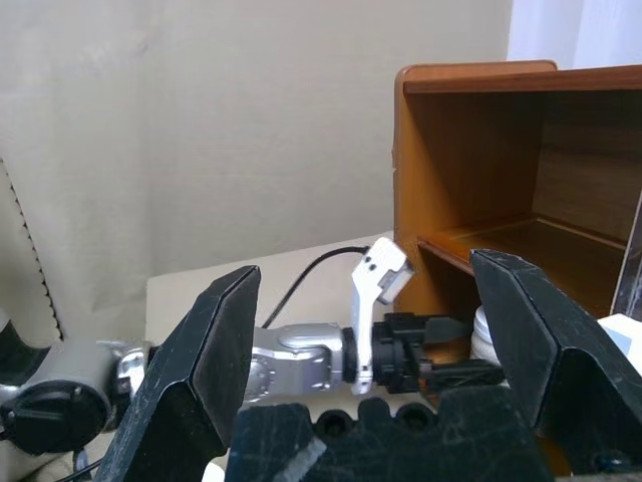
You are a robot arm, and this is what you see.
| distance from camera to the plain beige wall at pixel (251, 121) | 73.4 cm |
| the spot at pixel (137, 125) depth from viewpoint | 67.7 cm |
| camera range to the spot at pixel (174, 219) | 75.4 cm |
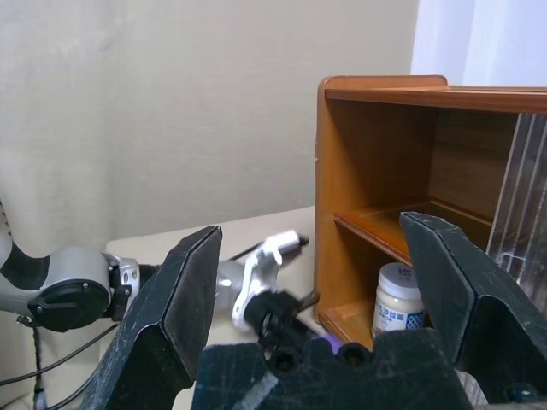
| distance from camera to the white bottle at pixel (398, 300) | 37.5 cm |
| the spot at pixel (455, 97) depth from viewpoint | 24.7 cm |
| camera range to the spot at pixel (78, 43) | 62.0 cm |
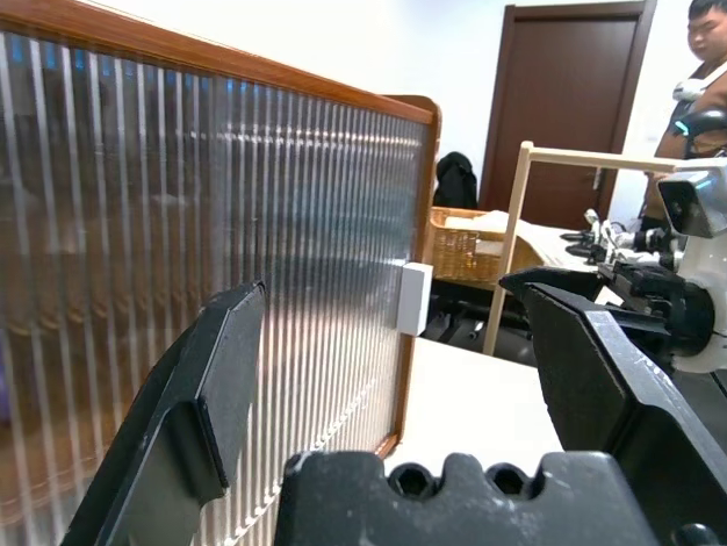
| distance from camera to the spot at pixel (245, 119) | 22.0 cm |
| the spot at pixel (426, 158) depth from viewpoint | 40.1 cm |
| camera range to the spot at pixel (282, 199) | 24.9 cm |
